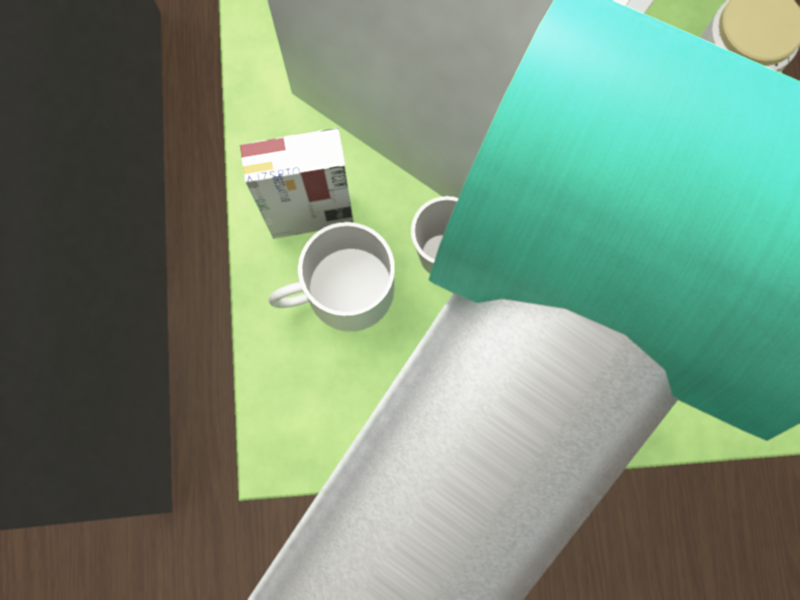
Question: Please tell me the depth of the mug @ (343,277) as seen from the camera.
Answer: 0.903m

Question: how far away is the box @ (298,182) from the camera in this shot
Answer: 0.769m

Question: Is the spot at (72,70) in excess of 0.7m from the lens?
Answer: yes

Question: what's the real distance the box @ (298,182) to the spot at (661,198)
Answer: 0.562m

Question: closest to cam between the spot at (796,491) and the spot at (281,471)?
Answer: the spot at (281,471)

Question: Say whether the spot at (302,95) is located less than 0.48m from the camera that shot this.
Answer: no

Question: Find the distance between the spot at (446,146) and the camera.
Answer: 0.796m

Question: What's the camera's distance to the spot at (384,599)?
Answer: 0.286m

